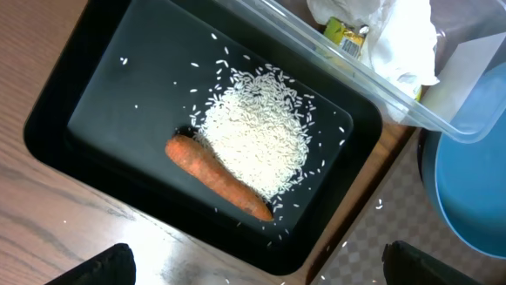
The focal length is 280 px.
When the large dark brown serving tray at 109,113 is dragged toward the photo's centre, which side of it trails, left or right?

Left.

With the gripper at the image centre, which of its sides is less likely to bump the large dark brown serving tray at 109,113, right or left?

Right.

